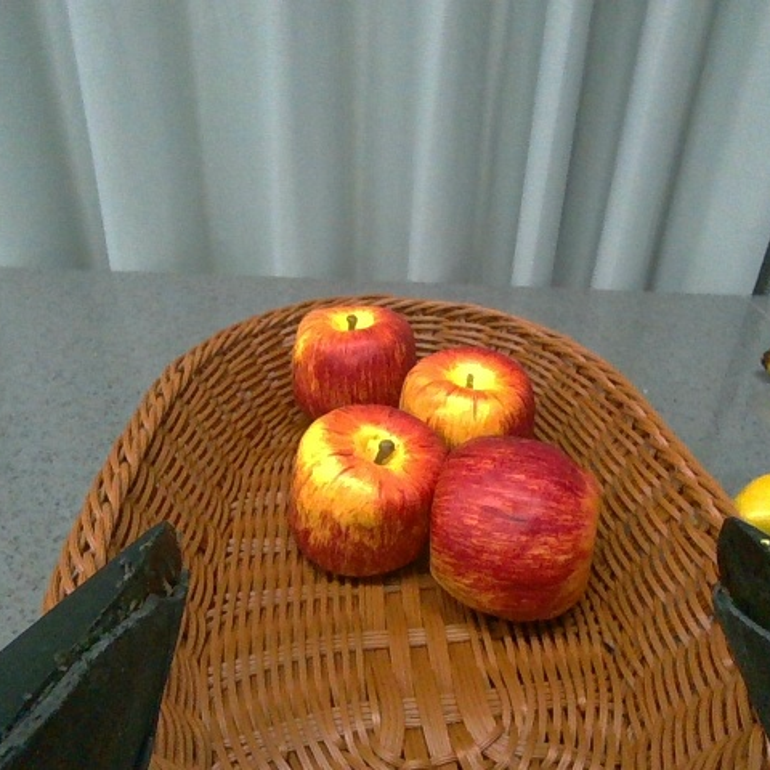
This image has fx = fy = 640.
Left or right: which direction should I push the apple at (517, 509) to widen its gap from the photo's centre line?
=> Right.
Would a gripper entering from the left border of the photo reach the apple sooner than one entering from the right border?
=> No.
